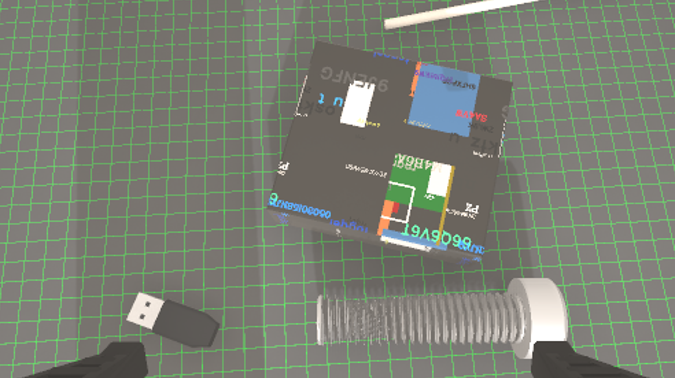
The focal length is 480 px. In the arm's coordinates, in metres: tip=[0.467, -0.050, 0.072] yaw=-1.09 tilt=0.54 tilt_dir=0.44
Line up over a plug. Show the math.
Plug: at (174, 321)
Going straight down, the gripper lands at: (345, 350)
Offset right in the picture ≈ -0.070 m
Offset up in the picture ≈ 0.011 m
Picture right, in the arm's axes = (cos(yaw), sin(yaw)) = (cos(-1.09), sin(-1.09)) = (0.462, -0.887)
Picture up, in the arm's axes = (-sin(yaw), cos(yaw)) = (0.887, 0.462)
Move = offset right * picture right + offset up * picture up = -0.070 * (0.462, -0.887) + 0.011 * (0.887, 0.462) = (-0.023, 0.067) m
New position = tip + move = (0.467, -0.050) + (-0.023, 0.067) = (0.444, 0.017) m
Distance to move = sqrt((-0.023)^2 + 0.067^2) = 0.071 m
Lined up already (within 0.02 m)? 0.071 >= 0.02, so no
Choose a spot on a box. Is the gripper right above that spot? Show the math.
Box: at (393, 154)
Going straight down, the gripper lands at: (345, 350)
Offset right in the picture ≈ 0.019 m
Offset up in the picture ≈ 0.078 m
Picture right, in the arm's axes = (cos(yaw), sin(yaw)) = (cos(-1.09), sin(-1.09)) = (0.462, -0.887)
Picture up, in the arm's axes = (-sin(yaw), cos(yaw)) = (0.887, 0.462)
Move = offset right * picture right + offset up * picture up = 0.019 * (0.462, -0.887) + 0.078 * (0.887, 0.462) = (0.078, 0.019) m
New position = tip + move = (0.467, -0.050) + (0.078, 0.019) = (0.545, -0.031) m
Distance to move = sqrt(0.078^2 + 0.019^2) = 0.080 m
Lined up (within 0.02 m)? 0.080 >= 0.02, so no
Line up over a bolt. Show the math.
Bolt: at (453, 317)
Going straight down, the gripper lands at: (345, 350)
Offset right in the picture ≈ 0.041 m
Offset up in the picture ≈ 0.012 m
Picture right, in the arm's axes = (cos(yaw), sin(yaw)) = (cos(-1.09), sin(-1.09)) = (0.462, -0.887)
Picture up, in the arm's axes = (-sin(yaw), cos(yaw)) = (0.887, 0.462)
Move = offset right * picture right + offset up * picture up = 0.041 * (0.462, -0.887) + 0.012 * (0.887, 0.462) = (0.030, -0.031) m
New position = tip + move = (0.467, -0.050) + (0.030, -0.031) = (0.497, -0.081) m
Distance to move = sqrt(0.030^2 + (-0.031)^2) = 0.043 m
Lined up already (within 0.02 m)? 0.043 >= 0.02, so no
